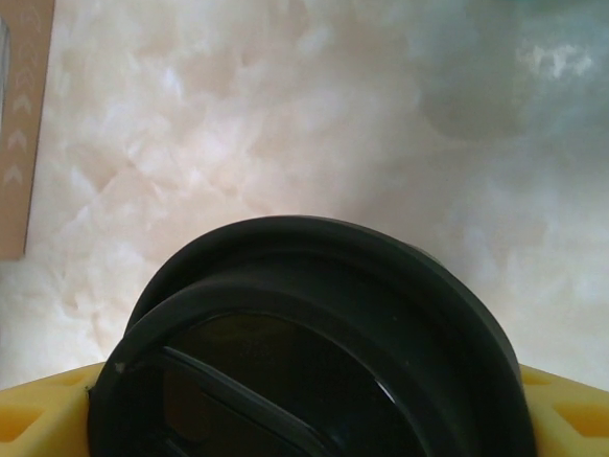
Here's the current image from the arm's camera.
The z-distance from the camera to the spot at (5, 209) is 24.5 cm.
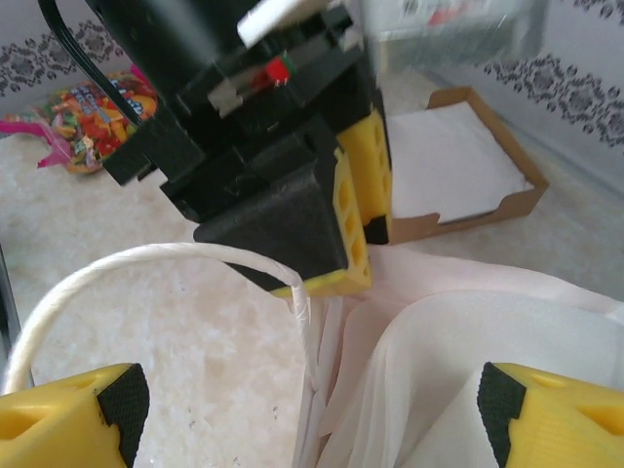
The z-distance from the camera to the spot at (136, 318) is 43.5 cm.
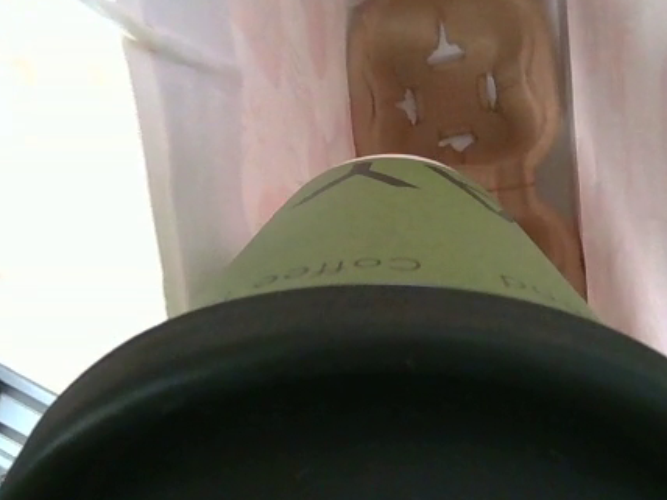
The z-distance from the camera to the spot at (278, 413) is 6.0 cm.
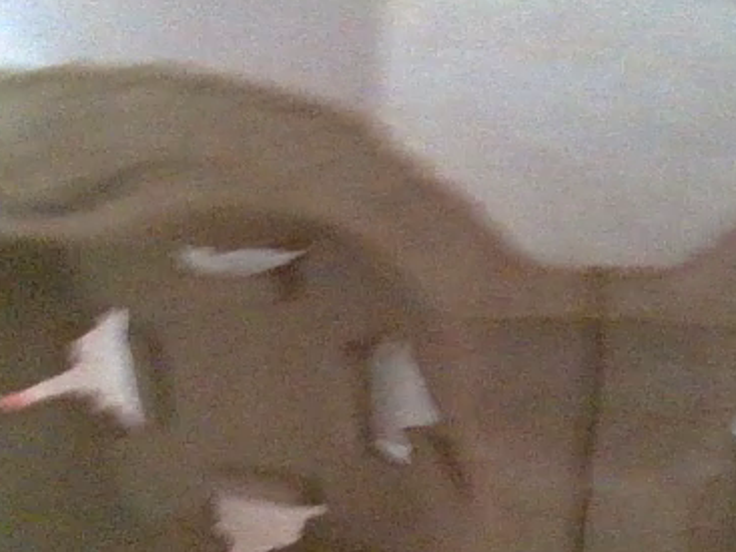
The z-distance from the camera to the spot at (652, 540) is 6.7 cm.
